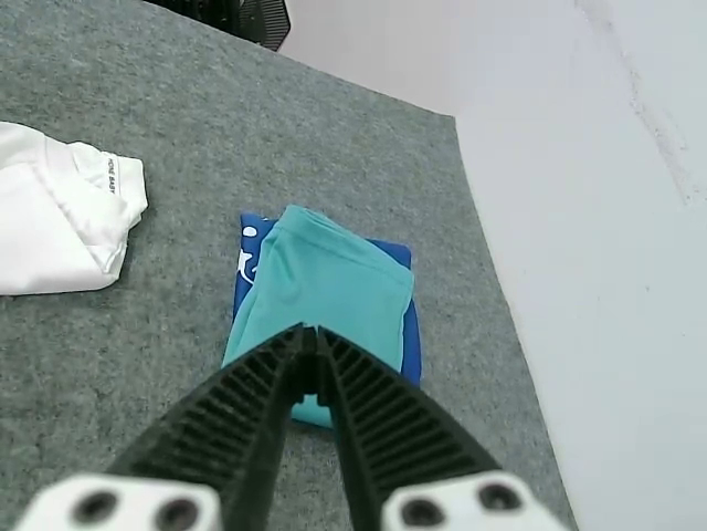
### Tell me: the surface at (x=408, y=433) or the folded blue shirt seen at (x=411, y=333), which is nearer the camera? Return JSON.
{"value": "surface at (x=408, y=433)"}

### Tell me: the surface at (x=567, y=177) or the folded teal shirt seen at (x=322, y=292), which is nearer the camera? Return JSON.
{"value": "folded teal shirt seen at (x=322, y=292)"}

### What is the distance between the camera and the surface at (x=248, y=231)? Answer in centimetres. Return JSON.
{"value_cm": 43}

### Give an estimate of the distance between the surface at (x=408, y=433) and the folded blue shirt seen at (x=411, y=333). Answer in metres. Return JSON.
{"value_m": 0.38}

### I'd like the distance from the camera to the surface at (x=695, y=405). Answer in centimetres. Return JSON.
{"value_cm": 45}

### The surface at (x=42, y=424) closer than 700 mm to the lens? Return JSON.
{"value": true}

